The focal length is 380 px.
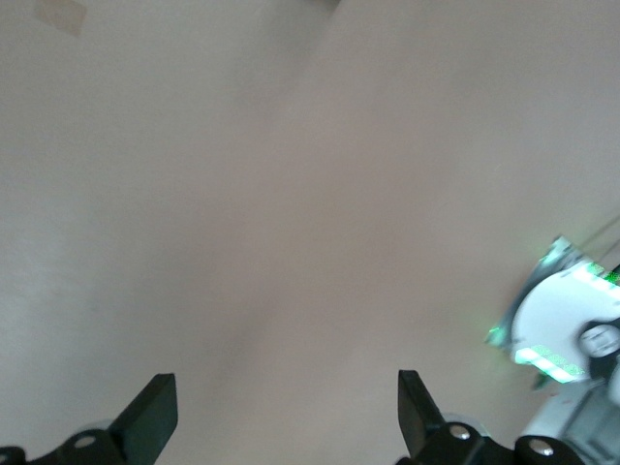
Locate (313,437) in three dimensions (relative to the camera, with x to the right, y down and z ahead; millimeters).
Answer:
(1, 275, 512)

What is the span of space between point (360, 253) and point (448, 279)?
0.147 m

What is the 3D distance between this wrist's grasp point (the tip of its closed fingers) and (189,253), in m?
0.240

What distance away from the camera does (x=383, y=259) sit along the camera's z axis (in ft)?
1.499

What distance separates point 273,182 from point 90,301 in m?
0.208

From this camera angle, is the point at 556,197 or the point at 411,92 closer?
the point at 411,92

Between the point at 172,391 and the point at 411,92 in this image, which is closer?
the point at 172,391

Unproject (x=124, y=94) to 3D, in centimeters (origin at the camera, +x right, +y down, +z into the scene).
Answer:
(-15.6, -11.8, 30.9)

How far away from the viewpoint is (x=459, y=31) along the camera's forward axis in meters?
0.396

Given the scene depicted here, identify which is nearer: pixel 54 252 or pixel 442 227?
pixel 54 252

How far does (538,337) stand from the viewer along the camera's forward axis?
1.804ft

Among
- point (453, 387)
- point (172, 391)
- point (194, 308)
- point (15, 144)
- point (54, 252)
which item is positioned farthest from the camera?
point (453, 387)

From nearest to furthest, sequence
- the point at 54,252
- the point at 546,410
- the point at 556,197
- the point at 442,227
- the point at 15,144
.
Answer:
the point at 15,144 → the point at 54,252 → the point at 442,227 → the point at 556,197 → the point at 546,410

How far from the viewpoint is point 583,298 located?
543 millimetres

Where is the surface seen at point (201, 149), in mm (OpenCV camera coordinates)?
(-102, -80, 344)

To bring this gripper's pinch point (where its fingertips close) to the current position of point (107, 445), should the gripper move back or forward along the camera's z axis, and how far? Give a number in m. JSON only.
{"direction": "back", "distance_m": 0.063}

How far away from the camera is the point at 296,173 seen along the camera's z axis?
0.384m

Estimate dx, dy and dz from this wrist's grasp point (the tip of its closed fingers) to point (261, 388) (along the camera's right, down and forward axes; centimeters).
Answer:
(-5.3, 12.3, 29.0)

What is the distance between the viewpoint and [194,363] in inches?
16.23

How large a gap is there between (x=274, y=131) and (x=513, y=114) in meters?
0.302

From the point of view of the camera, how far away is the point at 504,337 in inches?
23.35

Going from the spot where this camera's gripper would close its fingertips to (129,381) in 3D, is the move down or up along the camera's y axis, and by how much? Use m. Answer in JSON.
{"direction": "down", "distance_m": 0.090}

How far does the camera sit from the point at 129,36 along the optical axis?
0.297m

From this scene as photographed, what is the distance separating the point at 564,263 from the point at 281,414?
0.487 m

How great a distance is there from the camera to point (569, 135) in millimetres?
500

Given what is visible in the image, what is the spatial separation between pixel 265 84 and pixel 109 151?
0.488ft

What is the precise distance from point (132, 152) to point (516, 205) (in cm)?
47.4
